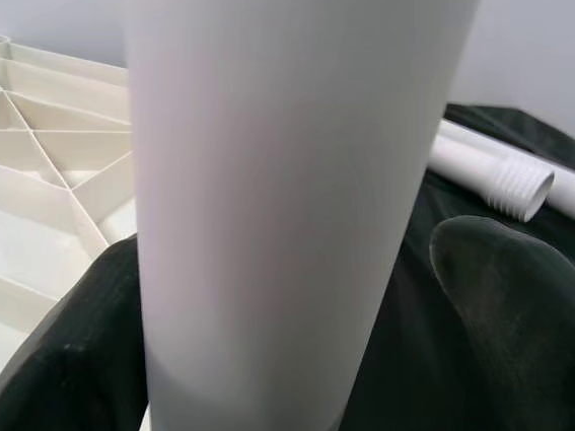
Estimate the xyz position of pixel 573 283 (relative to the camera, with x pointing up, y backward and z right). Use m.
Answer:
(-0.011, -0.067, 0.046)

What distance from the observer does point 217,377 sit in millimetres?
60

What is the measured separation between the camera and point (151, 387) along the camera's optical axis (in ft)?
0.23

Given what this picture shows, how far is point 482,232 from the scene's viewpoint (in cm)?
8.5

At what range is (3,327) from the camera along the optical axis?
0.18 meters

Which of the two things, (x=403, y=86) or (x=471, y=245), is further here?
(x=471, y=245)

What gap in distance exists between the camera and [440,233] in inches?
3.83

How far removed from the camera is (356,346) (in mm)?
69

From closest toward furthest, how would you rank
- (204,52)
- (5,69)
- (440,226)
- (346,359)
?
(204,52) → (346,359) → (440,226) → (5,69)

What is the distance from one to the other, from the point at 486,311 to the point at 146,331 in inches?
2.38

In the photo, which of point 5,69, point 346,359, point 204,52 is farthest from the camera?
point 5,69

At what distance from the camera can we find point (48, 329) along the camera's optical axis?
0.191ft

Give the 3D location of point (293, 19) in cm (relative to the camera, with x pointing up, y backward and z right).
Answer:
(2.1, -4.4, 0.1)

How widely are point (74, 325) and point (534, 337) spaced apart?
0.07 m

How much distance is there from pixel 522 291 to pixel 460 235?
0.02 m

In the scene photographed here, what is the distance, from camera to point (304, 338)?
58 millimetres

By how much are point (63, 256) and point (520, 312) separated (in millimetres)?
230

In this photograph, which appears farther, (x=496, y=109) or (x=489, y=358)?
(x=496, y=109)

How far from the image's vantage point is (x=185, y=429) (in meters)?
0.07

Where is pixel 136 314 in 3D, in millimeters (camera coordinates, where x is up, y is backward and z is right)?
(-15, -64, -24)

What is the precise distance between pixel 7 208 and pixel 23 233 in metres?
0.03

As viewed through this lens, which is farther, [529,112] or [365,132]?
[529,112]
